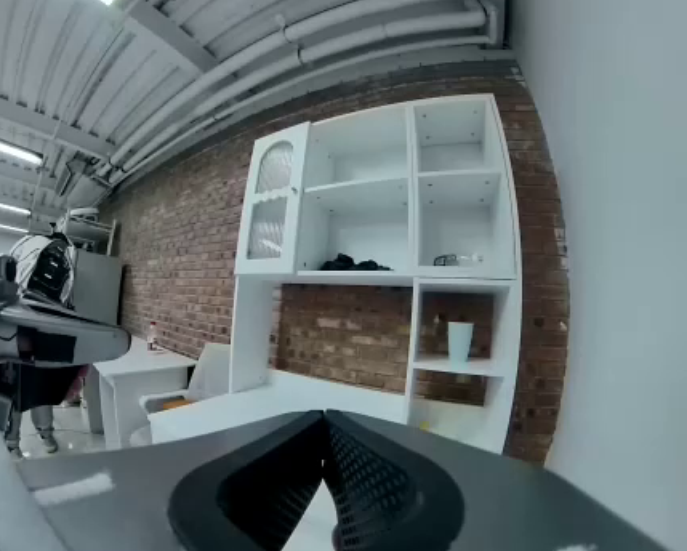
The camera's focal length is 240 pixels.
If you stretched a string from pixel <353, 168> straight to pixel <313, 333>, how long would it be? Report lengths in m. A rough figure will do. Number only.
0.81
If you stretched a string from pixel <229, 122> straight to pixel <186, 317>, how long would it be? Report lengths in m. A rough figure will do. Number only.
1.60
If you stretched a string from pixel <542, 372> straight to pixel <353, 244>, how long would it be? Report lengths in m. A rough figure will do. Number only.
0.94
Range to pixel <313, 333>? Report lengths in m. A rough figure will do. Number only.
1.14
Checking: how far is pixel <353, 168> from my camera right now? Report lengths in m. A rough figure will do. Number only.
1.10
